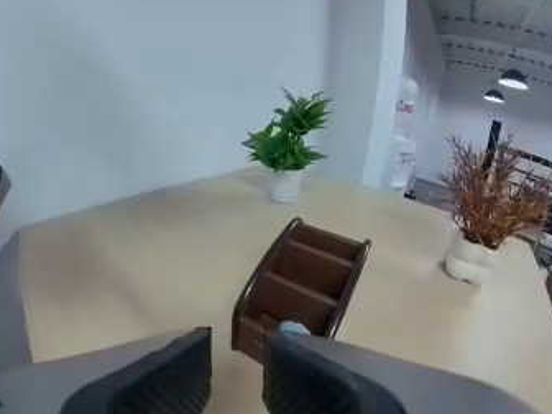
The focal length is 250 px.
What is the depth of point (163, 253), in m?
0.42
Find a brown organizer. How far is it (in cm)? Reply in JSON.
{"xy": [327, 271], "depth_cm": 24.9}
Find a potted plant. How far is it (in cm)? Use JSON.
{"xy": [280, 148], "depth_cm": 56.5}
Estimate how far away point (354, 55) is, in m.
1.03
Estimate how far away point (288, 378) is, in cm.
8.3
